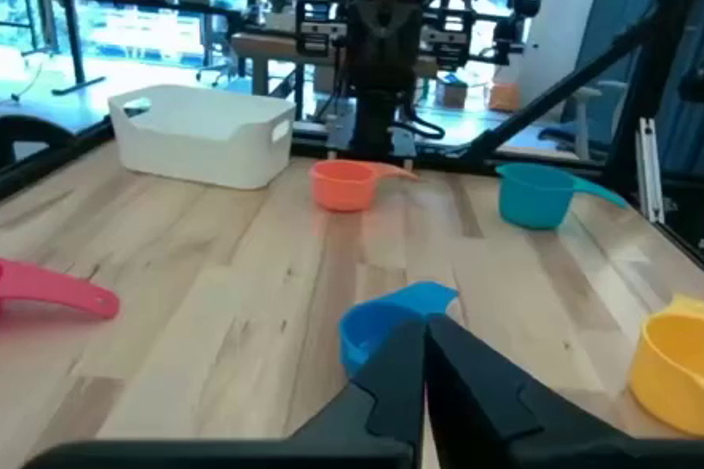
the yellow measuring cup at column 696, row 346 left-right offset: Right by 214 millimetres.
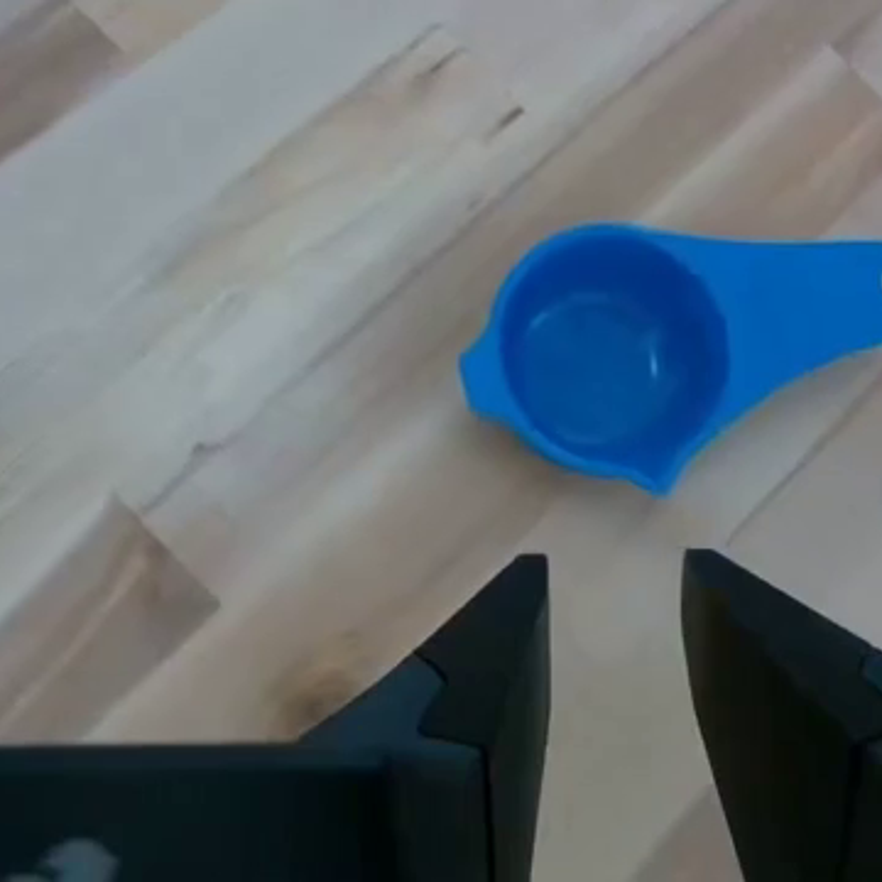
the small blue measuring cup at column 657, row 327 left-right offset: Right by 23 millimetres.
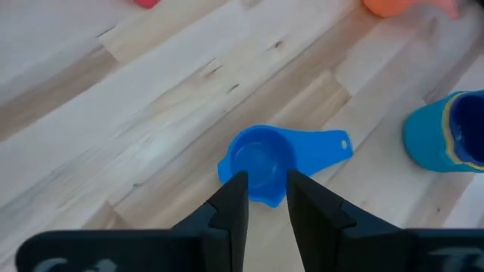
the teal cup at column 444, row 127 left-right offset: Right by 189 millimetres.
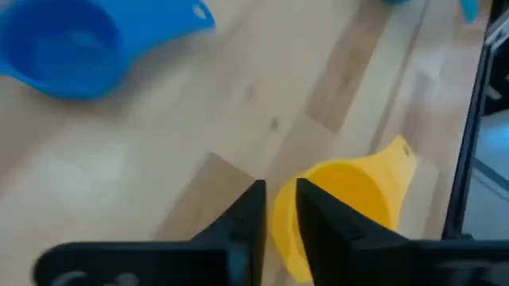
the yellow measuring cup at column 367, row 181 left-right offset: Right by 65 millimetres.
